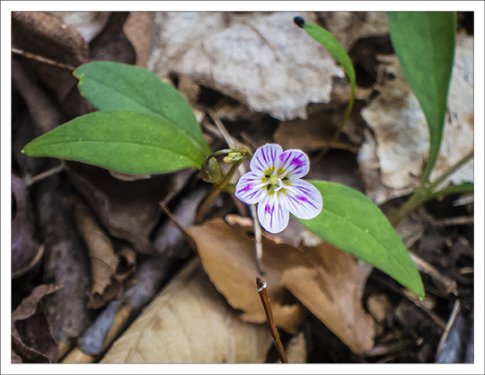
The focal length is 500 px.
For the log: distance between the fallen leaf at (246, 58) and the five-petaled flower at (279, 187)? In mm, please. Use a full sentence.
As the crow flies, the fallen leaf at (246, 58) to the five-petaled flower at (279, 187) is 40 millimetres.
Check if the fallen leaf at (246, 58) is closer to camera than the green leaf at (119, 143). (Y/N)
N.
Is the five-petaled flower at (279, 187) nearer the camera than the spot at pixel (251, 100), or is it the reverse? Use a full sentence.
Between the spot at pixel (251, 100) and the five-petaled flower at (279, 187), the nearer to the camera turns out to be the five-petaled flower at (279, 187).
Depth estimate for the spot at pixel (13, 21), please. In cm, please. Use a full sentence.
The camera is separated from the spot at pixel (13, 21) by 9.7 centimetres.
